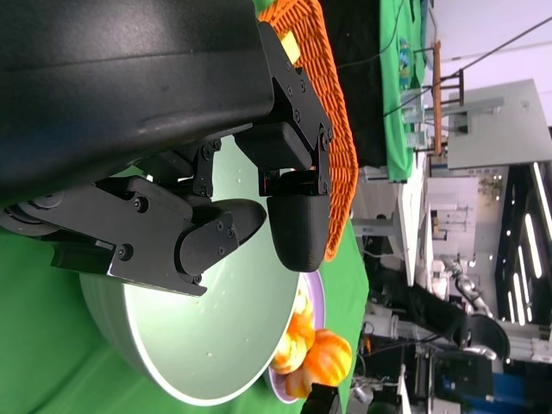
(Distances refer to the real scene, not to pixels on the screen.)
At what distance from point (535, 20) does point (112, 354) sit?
84.96 inches

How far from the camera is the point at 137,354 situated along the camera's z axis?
0.520 ft

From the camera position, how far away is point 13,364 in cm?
19.3

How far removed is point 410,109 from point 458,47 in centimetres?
111.1

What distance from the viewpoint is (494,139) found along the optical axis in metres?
1.32

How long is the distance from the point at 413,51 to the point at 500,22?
3.154 feet

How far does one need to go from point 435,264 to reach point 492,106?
180.2 centimetres

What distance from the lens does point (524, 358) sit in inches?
95.77

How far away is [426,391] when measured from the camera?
3.22 metres

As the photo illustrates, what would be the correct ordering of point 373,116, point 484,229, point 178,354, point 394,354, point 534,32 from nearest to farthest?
point 178,354
point 373,116
point 534,32
point 394,354
point 484,229

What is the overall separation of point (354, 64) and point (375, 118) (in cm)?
17.5

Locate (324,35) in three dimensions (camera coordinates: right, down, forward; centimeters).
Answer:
(5.2, -21.2, 41.7)

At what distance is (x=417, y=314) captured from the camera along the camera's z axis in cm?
211.5

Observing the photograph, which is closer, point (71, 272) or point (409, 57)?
point (71, 272)

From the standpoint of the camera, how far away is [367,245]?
75.23 inches

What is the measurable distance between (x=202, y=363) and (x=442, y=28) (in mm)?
2047

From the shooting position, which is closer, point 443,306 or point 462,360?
point 443,306

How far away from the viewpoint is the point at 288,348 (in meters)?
0.40

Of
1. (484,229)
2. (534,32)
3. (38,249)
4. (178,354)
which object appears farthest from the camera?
(484,229)

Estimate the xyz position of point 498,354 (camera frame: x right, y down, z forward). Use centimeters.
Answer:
(118.1, 80.5, 182.5)

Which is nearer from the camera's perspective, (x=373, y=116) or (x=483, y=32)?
(x=373, y=116)

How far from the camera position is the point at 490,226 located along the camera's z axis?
4.69m

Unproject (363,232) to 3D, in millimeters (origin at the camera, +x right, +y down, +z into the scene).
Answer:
(356, 110, 1494)
